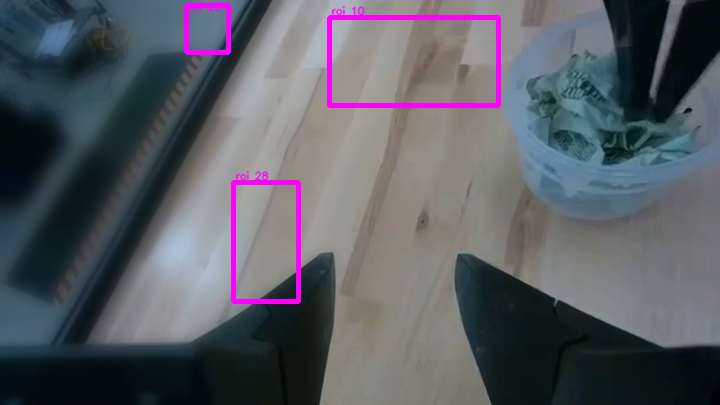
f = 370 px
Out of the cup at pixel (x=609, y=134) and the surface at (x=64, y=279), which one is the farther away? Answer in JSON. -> {"value": "surface at (x=64, y=279)"}
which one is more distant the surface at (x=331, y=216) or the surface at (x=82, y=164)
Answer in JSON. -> {"value": "surface at (x=82, y=164)"}
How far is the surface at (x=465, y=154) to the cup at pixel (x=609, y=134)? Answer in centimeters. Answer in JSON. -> {"value_cm": 11}
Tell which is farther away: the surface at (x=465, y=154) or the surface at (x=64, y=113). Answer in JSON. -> {"value": "surface at (x=64, y=113)"}
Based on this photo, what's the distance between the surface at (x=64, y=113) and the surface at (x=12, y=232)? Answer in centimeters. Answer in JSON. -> {"value_cm": 79}
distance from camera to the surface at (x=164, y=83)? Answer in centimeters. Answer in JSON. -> {"value_cm": 195}
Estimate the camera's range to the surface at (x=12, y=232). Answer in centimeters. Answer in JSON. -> {"value_cm": 187}
